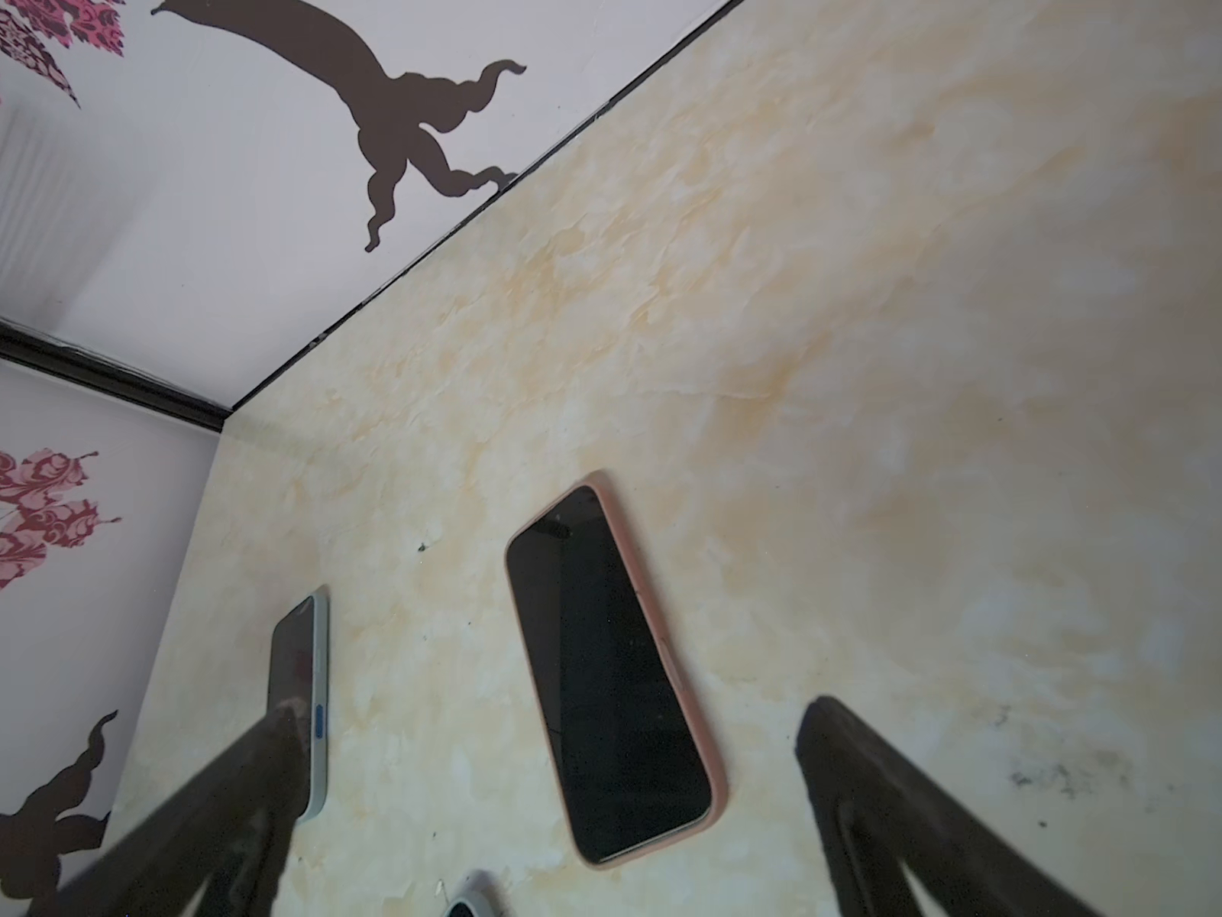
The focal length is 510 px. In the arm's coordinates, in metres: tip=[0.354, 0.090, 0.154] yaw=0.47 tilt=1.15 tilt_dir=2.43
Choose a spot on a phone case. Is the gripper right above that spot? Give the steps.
Phone case: pixel (600, 482)
Where the gripper would land: (794, 742)
Error right in the picture ≈ -0.073 m
Error up in the picture ≈ 0.120 m
Picture right, in the arm's axes = (cos(yaw), sin(yaw)) = (cos(0.47), sin(0.47)) = (0.892, 0.453)
Picture up, in the arm's axes = (-sin(yaw), cos(yaw)) = (-0.453, 0.892)
Move = error right × picture right + error up × picture up = -0.073 × (0.892, 0.453) + 0.120 × (-0.453, 0.892) = (-0.119, 0.074) m
New position = tip + move = (0.354, 0.090) + (-0.119, 0.074) = (0.235, 0.164) m
Length of the move = √((-0.119)² + 0.074²) = 0.140 m
Lined up (within 0.02 m)? 0.140 ≥ 0.02, so no
